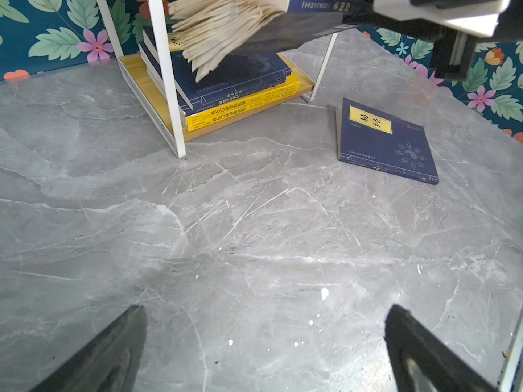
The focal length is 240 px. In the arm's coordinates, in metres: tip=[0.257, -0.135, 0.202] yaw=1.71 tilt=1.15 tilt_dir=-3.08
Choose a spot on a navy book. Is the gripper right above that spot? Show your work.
Navy book: at (256, 13)
Spot straight below the gripper: (233, 363)
Gap right in the image: about -0.011 m (as if seen from straight overhead; perspective puts the point's pixel right of the landing spot)
Gap up in the image: about 0.164 m
Image right, in the arm's axes = (cos(yaw), sin(yaw)) = (cos(1.71), sin(1.71)) = (-0.139, 0.990)
Image up, in the arm's axes = (-sin(yaw), cos(yaw)) = (-0.990, -0.139)
Move = gap right * image right + gap up * image up = -0.011 * (-0.139, 0.990) + 0.164 * (-0.990, -0.139) = (-0.161, -0.034) m
Goal = tip + move = (0.257, -0.135) + (-0.161, -0.034) = (0.096, -0.169) m
Distance to move = sqrt((-0.161)^2 + (-0.034)^2) = 0.165 m
Lined up (within 0.02 m)? 0.165 >= 0.02, so no
